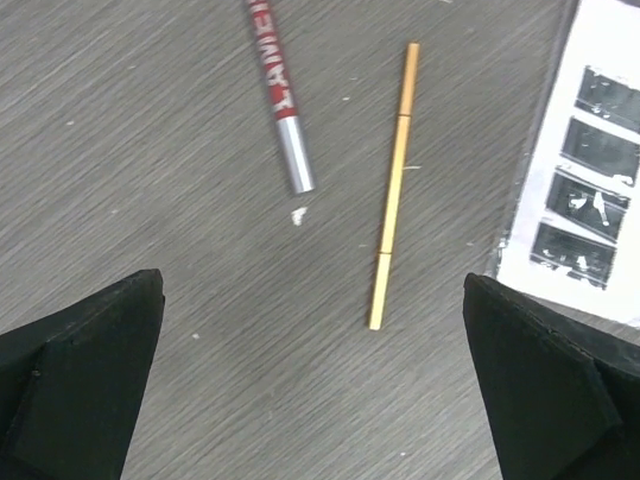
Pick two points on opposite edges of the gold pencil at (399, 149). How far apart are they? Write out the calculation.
True size ≈ 15.3 cm
Edge pixels: (374, 330), (414, 42)
Size in the image = √((414 − 374)² + (330 − 42)²) = 291 px
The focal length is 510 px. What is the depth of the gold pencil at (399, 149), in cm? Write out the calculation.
Depth = focal length × true size ÷ size in the image = 510 × 15.3 ÷ 291 = 26.8 cm
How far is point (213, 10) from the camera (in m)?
0.277
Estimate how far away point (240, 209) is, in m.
0.272
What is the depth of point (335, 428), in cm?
26.7
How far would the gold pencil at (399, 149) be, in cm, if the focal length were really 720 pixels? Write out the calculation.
Depth = focal length × true size ÷ size in the image = 720 × 15.3 ÷ 291 = 37.9 cm
